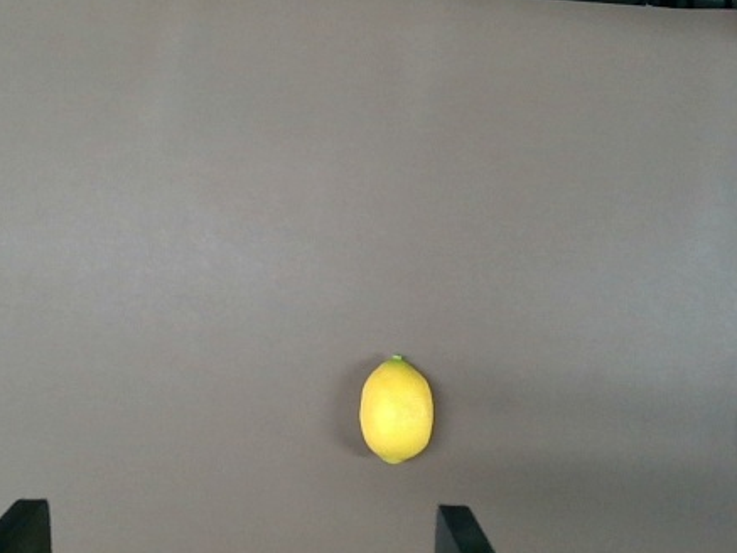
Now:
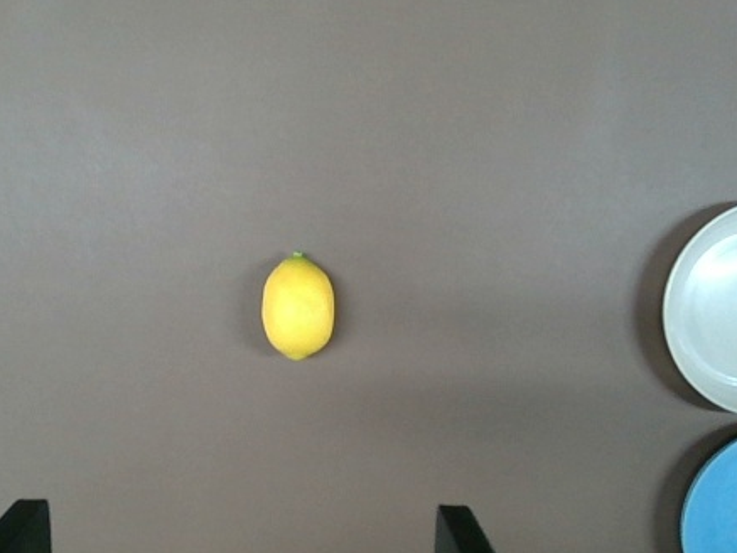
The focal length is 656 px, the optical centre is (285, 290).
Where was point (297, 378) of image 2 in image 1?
[392, 481]
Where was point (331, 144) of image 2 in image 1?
[433, 250]
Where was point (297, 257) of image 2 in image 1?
[397, 360]
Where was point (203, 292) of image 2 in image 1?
[301, 389]
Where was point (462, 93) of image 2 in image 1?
[566, 205]
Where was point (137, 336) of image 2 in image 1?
[233, 429]
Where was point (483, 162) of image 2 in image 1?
[586, 273]
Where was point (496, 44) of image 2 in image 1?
[600, 159]
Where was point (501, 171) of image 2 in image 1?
[605, 282]
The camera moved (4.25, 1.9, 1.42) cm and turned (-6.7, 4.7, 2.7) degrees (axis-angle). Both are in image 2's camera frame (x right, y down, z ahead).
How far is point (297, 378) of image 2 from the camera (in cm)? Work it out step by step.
In image 1: (392, 481)
Lens distortion: small
Without the rotation = (392, 481) rotated by (6.7, -4.7, -2.7) degrees = (342, 395)
Shift in x = 342 - 297 = 45 px
Pixels from centre = 342 - 285 = 57 px
Depth = (focal length * move right - pixels from centre * move ahead) / shift = (656 * 4.25 - 57 * 1.42) / 45 = (2788 - 80.94) / 45 = 2707.06 / 45 = 60.2 cm
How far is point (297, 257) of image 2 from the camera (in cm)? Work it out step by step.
In image 1: (397, 360)
Lens distortion: small
Without the rotation = (397, 360) rotated by (6.7, -4.7, -2.7) degrees = (343, 279)
Shift in x = 343 - 297 = 46 px
Pixels from centre = 343 - 285 = 58 px
Depth = (focal length * move right - pixels from centre * move ahead) / shift = (656 * 4.25 - 58 * 1.42) / 46 = (2788 - 82.36) / 46 = 2705.64 / 46 = 58.8 cm
